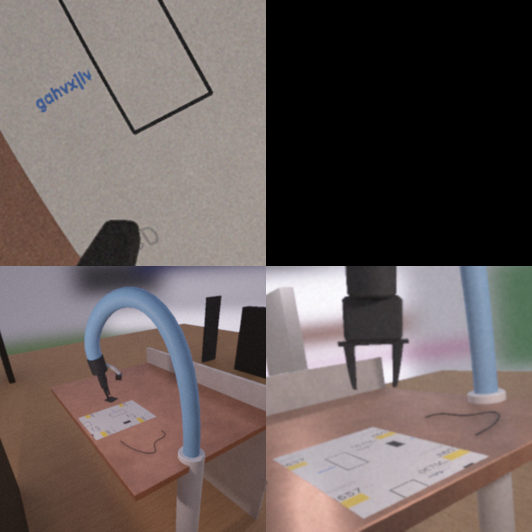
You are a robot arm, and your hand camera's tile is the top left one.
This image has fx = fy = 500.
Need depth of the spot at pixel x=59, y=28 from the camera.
Approximately 20.5 cm.
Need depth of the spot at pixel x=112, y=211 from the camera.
Approximately 22.3 cm.
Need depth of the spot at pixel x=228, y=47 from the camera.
Approximately 18.9 cm.
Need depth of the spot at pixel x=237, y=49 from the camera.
Approximately 18.8 cm.
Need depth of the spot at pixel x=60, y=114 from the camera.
Approximately 21.6 cm.
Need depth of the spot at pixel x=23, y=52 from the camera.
Approximately 21.2 cm.
